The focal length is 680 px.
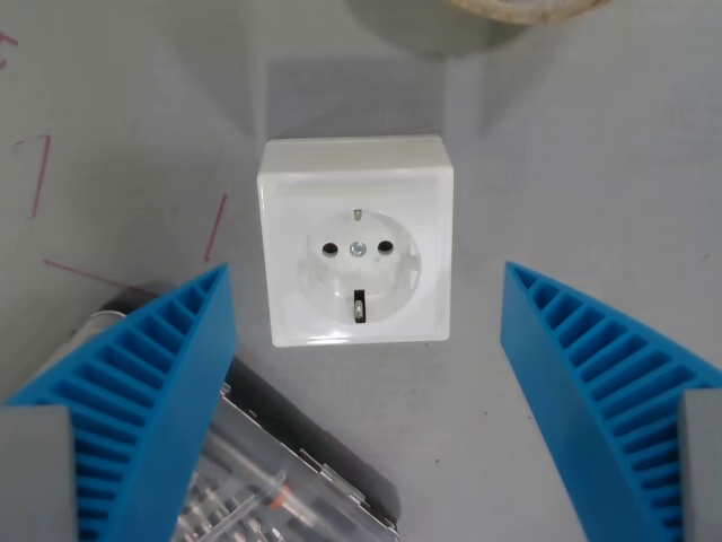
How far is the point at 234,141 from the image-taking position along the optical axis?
0.817ft

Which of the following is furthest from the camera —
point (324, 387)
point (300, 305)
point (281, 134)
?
point (324, 387)

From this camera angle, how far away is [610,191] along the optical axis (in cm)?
26.1

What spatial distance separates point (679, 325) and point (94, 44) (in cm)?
25.0

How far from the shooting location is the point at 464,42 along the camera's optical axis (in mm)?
237

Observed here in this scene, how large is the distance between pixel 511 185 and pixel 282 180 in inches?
3.79

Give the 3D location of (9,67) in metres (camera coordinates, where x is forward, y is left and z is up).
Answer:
(0.236, 0.122, 0.073)

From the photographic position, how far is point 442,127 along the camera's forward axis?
24.9 centimetres

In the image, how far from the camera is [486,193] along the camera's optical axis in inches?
10.23

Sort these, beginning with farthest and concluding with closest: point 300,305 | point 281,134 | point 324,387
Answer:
point 324,387, point 281,134, point 300,305

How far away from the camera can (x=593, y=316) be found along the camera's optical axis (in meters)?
0.122

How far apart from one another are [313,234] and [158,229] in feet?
0.249

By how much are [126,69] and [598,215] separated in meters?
0.181

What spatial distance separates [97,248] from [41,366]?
0.193 feet

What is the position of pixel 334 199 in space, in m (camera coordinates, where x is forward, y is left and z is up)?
(0.209, 0.009, 0.024)

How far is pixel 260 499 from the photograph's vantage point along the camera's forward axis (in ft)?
0.965

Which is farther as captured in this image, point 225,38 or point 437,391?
point 437,391

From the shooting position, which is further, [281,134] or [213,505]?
[213,505]

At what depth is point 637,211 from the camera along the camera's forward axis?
26.5 cm

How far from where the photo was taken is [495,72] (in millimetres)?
242

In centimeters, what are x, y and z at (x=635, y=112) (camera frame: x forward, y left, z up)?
(24.9, -9.8, 6.0)

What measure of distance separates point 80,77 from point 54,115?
0.057 ft
